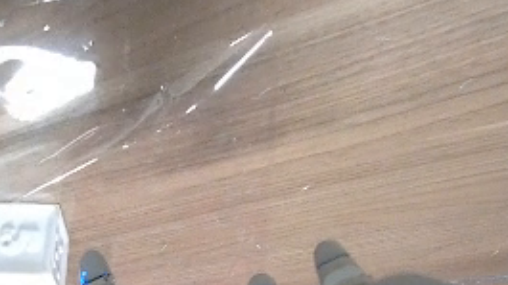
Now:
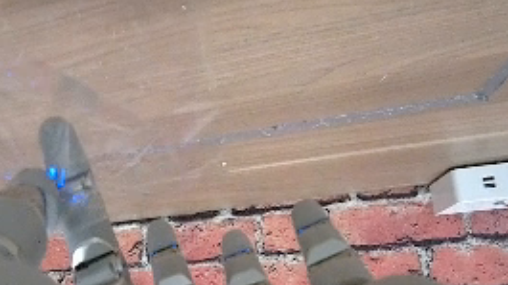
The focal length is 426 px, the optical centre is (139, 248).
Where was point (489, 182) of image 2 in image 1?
out of view
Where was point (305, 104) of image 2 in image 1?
[415, 273]
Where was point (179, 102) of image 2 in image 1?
[291, 273]
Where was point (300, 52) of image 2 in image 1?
[407, 237]
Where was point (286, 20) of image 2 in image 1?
[394, 217]
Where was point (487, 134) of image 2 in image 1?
out of view
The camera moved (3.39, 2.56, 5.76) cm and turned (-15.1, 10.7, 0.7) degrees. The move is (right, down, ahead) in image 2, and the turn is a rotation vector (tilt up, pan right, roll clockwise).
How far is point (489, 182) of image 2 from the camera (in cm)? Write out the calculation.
In image 1: out of view, so can't triangulate
Estimated depth ~ 55.6 cm
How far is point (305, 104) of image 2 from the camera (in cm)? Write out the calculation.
In image 1: (415, 273)
Lens distortion: small, but non-square pixels can throw off triangulation
Estimated depth ~ 38.3 cm
